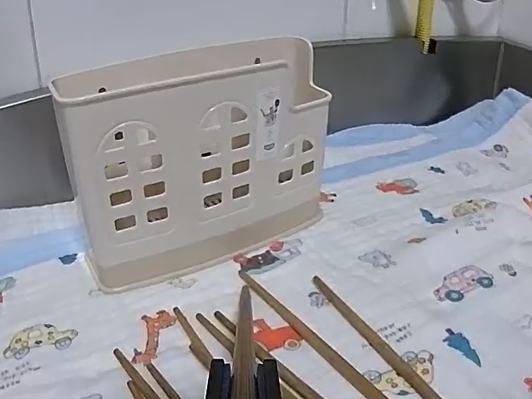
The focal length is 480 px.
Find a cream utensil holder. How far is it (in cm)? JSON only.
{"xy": [192, 155], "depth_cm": 29.6}
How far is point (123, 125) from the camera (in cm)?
26.4
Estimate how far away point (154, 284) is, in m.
0.333
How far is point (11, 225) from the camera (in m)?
0.363
